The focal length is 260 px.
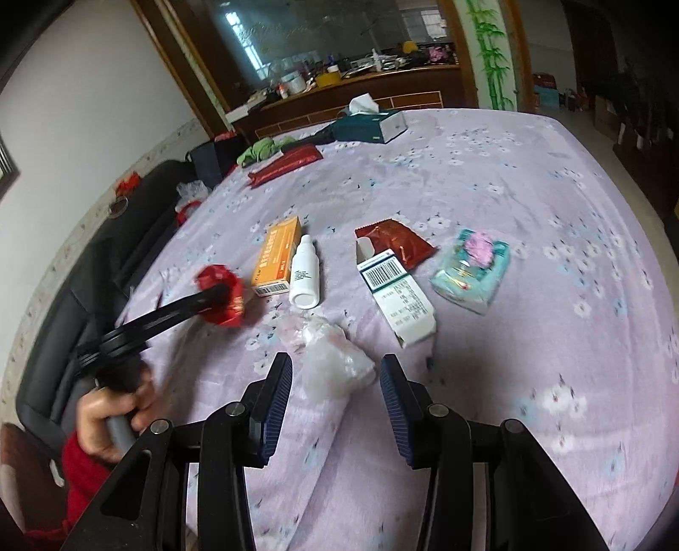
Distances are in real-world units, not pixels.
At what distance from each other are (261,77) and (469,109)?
4.107 ft

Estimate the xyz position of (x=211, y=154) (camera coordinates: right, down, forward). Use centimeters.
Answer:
(-65.2, -73.1, 113.0)

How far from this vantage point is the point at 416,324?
0.18 metres

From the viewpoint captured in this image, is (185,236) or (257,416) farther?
(185,236)

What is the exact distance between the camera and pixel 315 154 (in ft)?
1.64

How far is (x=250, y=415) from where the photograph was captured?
75 millimetres

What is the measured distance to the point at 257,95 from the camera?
1.05m

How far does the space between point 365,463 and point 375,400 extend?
50mm

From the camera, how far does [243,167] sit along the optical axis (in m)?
0.65

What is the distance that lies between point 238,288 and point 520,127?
0.62 meters

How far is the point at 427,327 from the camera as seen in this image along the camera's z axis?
177 millimetres

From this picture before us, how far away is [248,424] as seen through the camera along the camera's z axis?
0.236 feet

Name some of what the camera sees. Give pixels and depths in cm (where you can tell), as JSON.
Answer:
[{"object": "clear crumpled plastic bag", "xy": [335, 360]}, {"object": "white barcode carton", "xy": [397, 293], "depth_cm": 19.5}, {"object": "green cloth", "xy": [261, 151], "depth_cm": 60.6}, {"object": "black sofa", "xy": [85, 263]}, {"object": "teal tissue box", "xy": [369, 125], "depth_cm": 43.7}, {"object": "red pouch", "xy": [284, 165], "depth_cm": 50.4}]

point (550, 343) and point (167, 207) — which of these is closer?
point (550, 343)

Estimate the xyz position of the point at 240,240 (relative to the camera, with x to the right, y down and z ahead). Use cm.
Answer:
(-15.3, -8.5, 40.0)

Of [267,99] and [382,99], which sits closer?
[382,99]

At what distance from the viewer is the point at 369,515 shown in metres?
0.13

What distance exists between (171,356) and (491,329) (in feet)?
1.21
